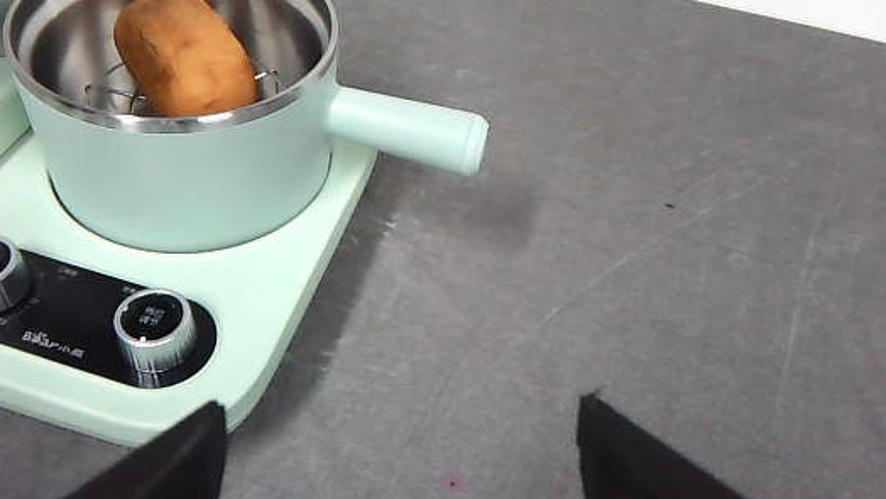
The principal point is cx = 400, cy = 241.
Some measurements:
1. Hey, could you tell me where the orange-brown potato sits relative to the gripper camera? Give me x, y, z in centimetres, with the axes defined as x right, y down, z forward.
[-10.1, -8.4, 36.6]
